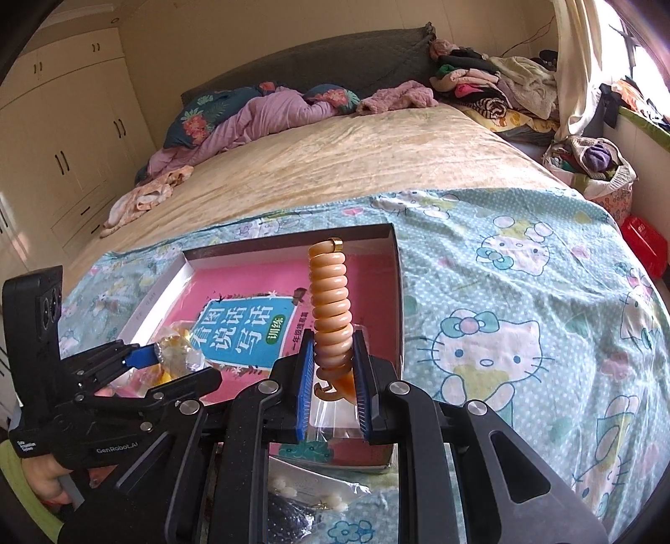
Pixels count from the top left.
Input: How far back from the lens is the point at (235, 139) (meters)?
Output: 1.272
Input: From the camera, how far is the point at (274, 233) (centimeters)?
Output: 37.9
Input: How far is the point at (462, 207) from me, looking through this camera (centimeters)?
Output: 32.0
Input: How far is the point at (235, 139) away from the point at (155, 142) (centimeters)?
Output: 175.2
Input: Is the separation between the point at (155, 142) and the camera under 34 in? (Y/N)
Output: N
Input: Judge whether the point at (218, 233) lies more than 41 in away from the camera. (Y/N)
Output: N
